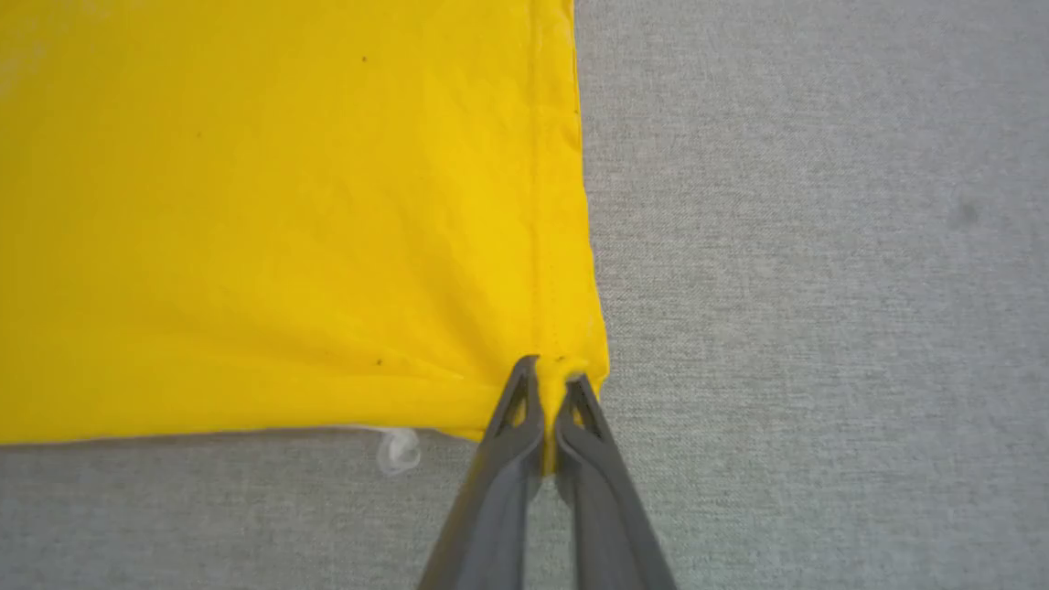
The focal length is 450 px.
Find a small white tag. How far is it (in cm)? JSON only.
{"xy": [398, 451], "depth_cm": 12.6}
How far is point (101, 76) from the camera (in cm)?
17.1
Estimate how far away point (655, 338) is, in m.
0.134
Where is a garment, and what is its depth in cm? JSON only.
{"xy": [310, 228], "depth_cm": 14.6}
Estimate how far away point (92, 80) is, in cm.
17.0
